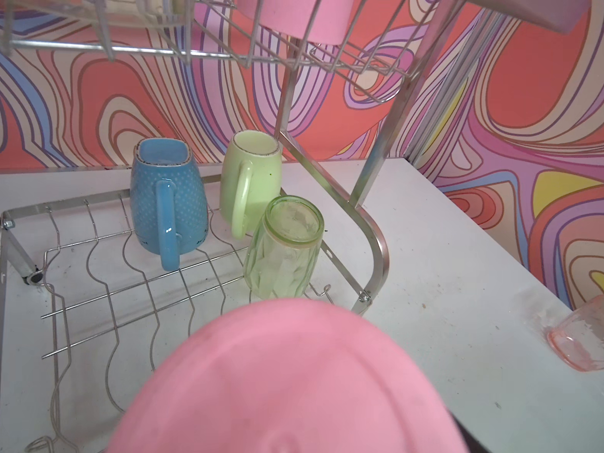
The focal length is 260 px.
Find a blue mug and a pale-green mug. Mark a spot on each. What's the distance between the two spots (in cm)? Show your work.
Blue mug: at (166, 208), depth ≈ 24.3 cm
Pale-green mug: at (250, 180), depth ≈ 29.4 cm
Difference across the image ≈ 7.8 cm
Depth difference = 29.4 - 24.3 = 5.1 cm
Straight-line distance = √(difference across the image² + depth difference²) = √(7.8² + 5.1²) = 9.3 cm
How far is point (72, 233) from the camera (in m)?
0.347
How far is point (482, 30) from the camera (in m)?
0.600
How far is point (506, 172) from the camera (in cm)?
60.8
